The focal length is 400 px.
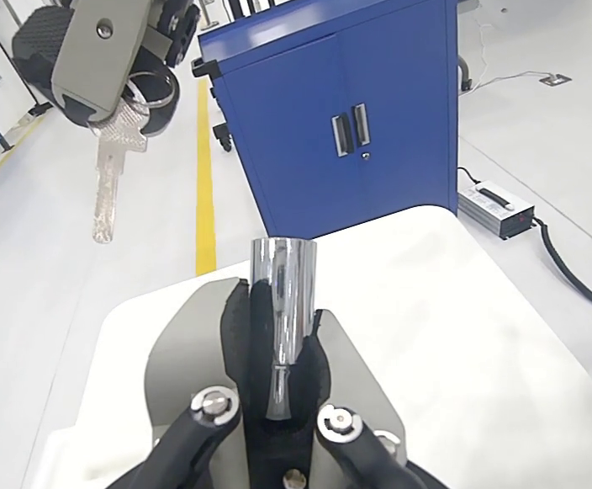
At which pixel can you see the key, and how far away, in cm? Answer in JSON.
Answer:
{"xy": [108, 183], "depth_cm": 15.6}

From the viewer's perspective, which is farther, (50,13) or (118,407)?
(118,407)

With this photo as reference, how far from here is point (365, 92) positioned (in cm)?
112.3

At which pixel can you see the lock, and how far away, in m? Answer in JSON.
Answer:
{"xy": [280, 282], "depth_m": 0.115}

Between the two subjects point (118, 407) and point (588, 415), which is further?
point (118, 407)

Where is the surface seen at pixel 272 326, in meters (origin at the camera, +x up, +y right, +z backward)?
(-0.023, -0.006, -0.109)

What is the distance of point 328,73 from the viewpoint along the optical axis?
3.554ft

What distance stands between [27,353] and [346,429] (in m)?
1.98

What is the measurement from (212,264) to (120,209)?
107.6 cm

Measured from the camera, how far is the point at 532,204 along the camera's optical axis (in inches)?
55.47

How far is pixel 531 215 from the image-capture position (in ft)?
4.64

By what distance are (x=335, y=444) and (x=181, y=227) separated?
2.13 meters

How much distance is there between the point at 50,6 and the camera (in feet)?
0.52

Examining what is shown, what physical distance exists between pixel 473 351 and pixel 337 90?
2.765 ft

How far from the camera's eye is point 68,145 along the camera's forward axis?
4.03m

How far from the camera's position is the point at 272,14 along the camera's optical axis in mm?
1293

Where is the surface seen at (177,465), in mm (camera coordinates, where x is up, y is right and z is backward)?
(-41, -22, -69)

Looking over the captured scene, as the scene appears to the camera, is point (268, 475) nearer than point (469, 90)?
Yes

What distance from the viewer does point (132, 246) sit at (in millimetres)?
2103
